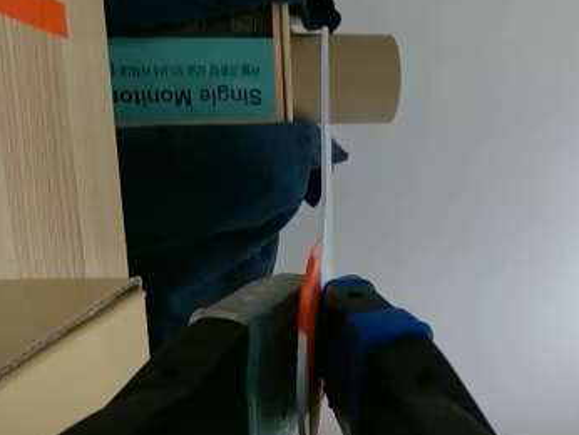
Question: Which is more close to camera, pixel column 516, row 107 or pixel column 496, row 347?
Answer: pixel column 516, row 107

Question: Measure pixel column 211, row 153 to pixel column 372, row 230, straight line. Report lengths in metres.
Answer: 0.972 metres

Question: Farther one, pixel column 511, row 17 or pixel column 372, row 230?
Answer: pixel column 372, row 230

